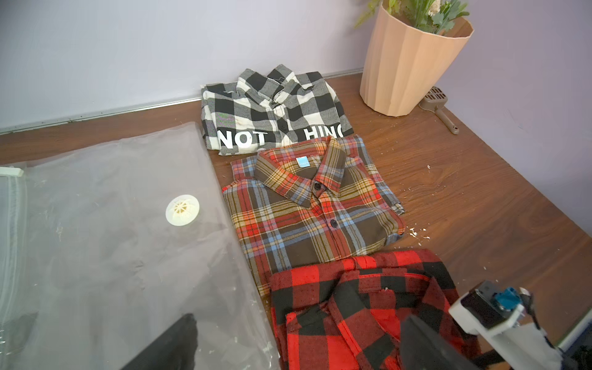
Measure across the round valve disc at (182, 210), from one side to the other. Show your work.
Real size: about 5.1 cm
Opposite edges: (176, 197), (189, 223)
Size in pixels = sqrt((189 - 176)^2 + (223 - 197)^2) = 29 px
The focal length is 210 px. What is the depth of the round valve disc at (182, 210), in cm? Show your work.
Depth = focal length * real size / size in pixels = 210 * 5.1 / 29 = 36.9 cm
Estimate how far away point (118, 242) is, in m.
0.312
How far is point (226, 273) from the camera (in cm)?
31.1
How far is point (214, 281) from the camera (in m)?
0.303
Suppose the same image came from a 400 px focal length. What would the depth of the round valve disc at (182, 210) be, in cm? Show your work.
Depth = focal length * real size / size in pixels = 400 * 5.1 / 29 = 70.3 cm
